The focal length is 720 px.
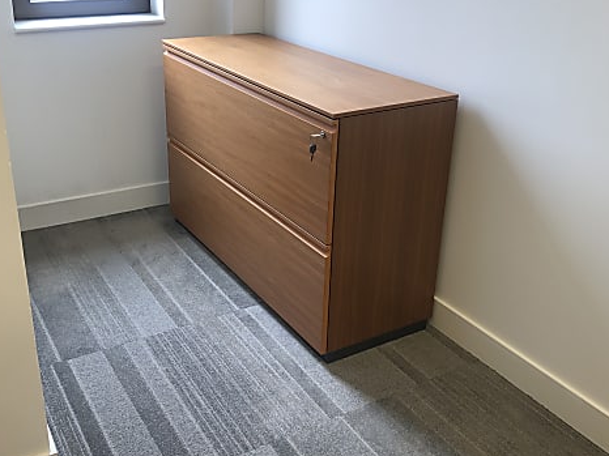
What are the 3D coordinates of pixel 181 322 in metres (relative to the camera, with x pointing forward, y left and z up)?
(2.53, 0.44, -0.33)

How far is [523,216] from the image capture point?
6.93 ft

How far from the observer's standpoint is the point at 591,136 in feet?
6.11

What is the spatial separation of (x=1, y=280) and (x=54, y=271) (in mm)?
1326

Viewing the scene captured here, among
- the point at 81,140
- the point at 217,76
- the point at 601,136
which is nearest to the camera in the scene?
the point at 601,136

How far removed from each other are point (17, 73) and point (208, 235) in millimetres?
1036

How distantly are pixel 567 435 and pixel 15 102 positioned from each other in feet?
7.87

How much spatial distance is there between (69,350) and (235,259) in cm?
70

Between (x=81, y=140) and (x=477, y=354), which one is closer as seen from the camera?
(x=477, y=354)

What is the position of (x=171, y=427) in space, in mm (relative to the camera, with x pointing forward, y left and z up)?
(2034, 376, -565)

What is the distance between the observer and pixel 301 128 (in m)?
2.13

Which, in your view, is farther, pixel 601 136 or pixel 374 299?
pixel 374 299

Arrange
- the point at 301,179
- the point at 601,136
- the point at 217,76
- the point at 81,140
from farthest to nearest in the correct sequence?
the point at 81,140 → the point at 217,76 → the point at 301,179 → the point at 601,136

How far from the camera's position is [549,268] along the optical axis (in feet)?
6.80

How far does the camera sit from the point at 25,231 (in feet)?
10.3

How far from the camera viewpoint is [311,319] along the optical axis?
231 cm

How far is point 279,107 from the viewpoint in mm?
2234

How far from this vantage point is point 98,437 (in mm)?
1987

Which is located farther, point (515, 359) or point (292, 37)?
point (292, 37)

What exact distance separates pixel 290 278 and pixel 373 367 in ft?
1.28

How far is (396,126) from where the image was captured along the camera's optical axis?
2.09 meters

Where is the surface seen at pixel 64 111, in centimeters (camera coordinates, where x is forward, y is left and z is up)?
(305, 104, 50)

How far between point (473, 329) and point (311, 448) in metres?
0.72
